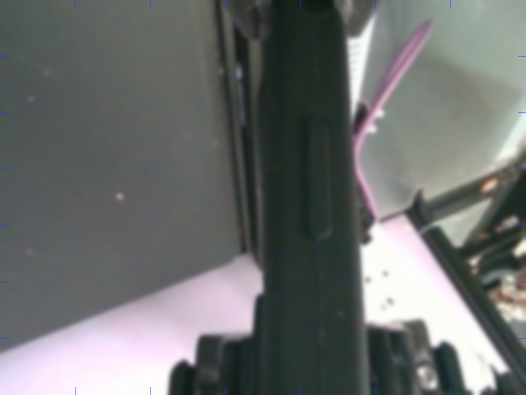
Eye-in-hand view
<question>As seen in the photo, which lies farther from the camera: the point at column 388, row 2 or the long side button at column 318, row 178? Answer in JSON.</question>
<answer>{"value": "point at column 388, row 2"}</answer>
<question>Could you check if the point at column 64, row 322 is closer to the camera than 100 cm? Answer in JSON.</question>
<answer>{"value": true}</answer>
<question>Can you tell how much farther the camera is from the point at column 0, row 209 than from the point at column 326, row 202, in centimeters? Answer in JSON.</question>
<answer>{"value_cm": 41.6}</answer>
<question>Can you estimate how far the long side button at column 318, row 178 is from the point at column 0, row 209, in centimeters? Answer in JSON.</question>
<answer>{"value_cm": 48.3}</answer>
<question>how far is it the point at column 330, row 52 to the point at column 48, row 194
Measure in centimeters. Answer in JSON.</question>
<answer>{"value_cm": 46.7}</answer>
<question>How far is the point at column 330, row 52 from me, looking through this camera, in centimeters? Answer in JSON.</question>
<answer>{"value_cm": 7.4}</answer>
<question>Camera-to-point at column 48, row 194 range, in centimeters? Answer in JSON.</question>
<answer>{"value_cm": 49.0}</answer>
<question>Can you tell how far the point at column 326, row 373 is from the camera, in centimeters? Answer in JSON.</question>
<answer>{"value_cm": 6.1}</answer>
